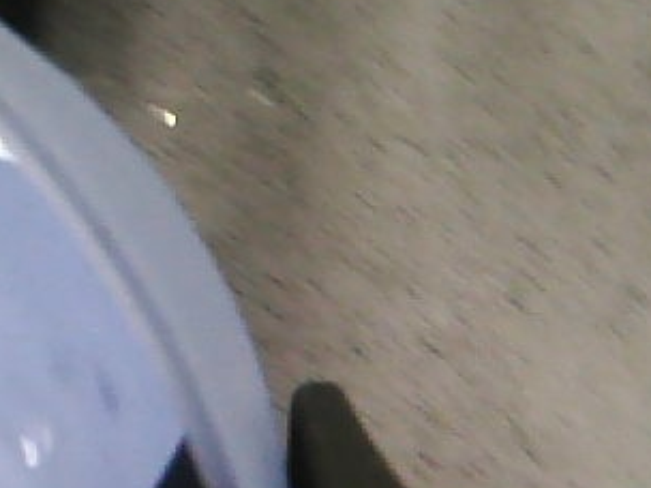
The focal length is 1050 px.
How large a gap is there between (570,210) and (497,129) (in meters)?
0.03

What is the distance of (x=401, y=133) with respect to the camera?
0.31 metres

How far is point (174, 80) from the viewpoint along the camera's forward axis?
32.0cm

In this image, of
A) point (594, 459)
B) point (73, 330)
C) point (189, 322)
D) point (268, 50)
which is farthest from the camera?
point (268, 50)

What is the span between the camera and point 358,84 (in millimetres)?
313

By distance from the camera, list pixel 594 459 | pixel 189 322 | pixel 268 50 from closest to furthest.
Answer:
pixel 189 322
pixel 594 459
pixel 268 50

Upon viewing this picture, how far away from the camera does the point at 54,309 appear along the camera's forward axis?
0.14 meters

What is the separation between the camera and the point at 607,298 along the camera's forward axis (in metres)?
0.30

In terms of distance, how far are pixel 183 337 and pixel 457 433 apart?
0.670ft

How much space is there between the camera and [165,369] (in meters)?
0.10

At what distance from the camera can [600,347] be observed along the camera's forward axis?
295 millimetres

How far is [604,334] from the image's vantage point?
0.29 metres

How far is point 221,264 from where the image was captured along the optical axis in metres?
0.31

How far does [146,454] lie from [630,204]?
20.0 centimetres

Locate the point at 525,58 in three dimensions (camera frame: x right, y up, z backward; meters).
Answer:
(0.059, 0.054, -0.308)

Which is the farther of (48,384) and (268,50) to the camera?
(268,50)

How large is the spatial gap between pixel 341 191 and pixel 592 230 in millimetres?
72

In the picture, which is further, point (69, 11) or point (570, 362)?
point (69, 11)

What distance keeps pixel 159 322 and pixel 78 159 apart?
0.02 m

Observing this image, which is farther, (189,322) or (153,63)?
(153,63)

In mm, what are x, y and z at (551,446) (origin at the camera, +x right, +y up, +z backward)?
(61, -55, -292)

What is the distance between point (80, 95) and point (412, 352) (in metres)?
0.20

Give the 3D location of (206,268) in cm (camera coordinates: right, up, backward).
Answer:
(-1.3, -0.3, -11.8)
